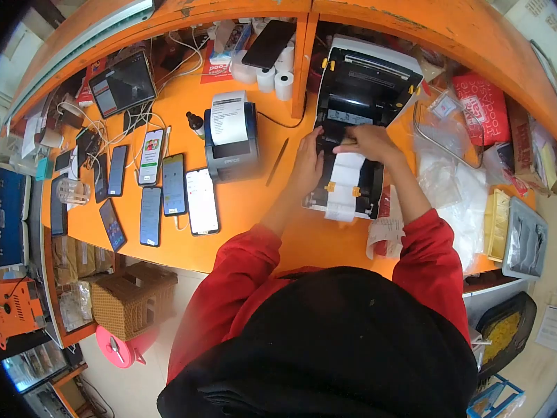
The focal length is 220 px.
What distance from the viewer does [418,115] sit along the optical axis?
51.5 centimetres

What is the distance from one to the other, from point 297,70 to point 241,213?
1.155ft

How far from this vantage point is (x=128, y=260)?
3.969 feet

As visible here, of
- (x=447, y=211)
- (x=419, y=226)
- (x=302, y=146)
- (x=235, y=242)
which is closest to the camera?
(x=419, y=226)

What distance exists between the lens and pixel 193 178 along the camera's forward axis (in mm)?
527

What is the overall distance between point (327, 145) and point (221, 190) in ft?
0.90

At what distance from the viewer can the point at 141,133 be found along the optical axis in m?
0.54

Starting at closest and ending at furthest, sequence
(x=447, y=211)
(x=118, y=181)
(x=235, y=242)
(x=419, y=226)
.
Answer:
(x=419, y=226), (x=235, y=242), (x=447, y=211), (x=118, y=181)

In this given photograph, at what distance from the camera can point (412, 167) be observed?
0.52m

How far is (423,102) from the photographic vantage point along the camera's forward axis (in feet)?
1.67

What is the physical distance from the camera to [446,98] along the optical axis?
1.490ft

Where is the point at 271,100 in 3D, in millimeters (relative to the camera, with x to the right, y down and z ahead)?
(-23, -302, 546)

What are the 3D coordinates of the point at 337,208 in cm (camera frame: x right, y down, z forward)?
(12.3, -0.1, 44.2)

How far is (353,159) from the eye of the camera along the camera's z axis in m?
0.43

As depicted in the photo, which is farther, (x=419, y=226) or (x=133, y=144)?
(x=133, y=144)

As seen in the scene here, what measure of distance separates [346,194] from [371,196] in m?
0.06

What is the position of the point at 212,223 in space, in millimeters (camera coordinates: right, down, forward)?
(-166, 36, 522)

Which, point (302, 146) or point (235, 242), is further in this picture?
point (302, 146)

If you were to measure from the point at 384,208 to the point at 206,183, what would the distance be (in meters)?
0.44

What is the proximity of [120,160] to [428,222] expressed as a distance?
31.92 inches

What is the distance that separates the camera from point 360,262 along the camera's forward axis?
491 mm

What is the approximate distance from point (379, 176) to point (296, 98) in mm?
259

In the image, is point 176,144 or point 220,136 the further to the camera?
point 176,144
